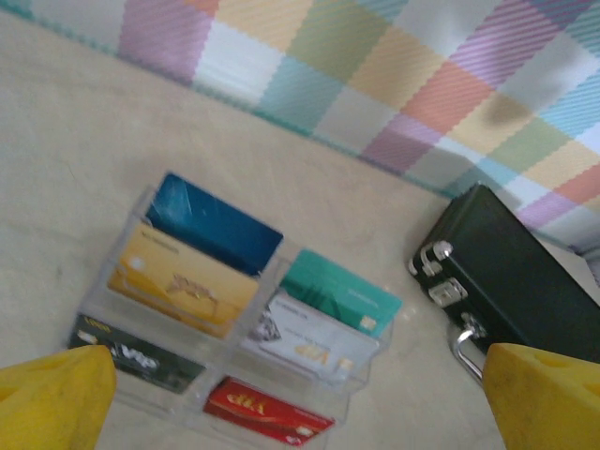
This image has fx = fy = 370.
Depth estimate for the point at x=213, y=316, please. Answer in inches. 9.9 inches.
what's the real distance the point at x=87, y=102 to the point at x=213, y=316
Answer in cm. 26.0 centimetres.
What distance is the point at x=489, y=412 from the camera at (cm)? 41.3 centimetres.
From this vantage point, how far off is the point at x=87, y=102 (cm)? 36.0 centimetres.
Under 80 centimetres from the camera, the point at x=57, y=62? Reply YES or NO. YES.
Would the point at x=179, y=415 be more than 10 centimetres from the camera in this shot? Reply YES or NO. YES.
